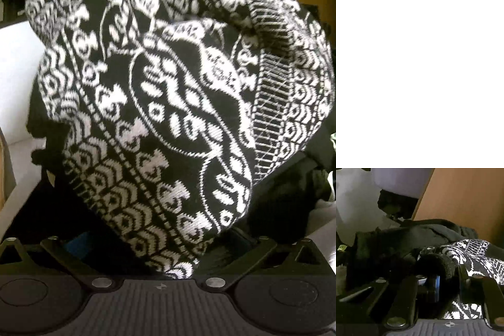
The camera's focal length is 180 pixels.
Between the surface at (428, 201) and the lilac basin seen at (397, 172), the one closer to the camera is the surface at (428, 201).
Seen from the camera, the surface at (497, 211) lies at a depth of 47.1 centimetres.
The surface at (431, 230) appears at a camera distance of 37.2 centimetres.
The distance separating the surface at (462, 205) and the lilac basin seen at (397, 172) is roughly 44.4 centimetres.
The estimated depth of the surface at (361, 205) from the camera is 147.0 centimetres.
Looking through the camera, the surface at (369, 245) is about 36.1 centimetres away.
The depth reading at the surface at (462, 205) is 50.1 centimetres.
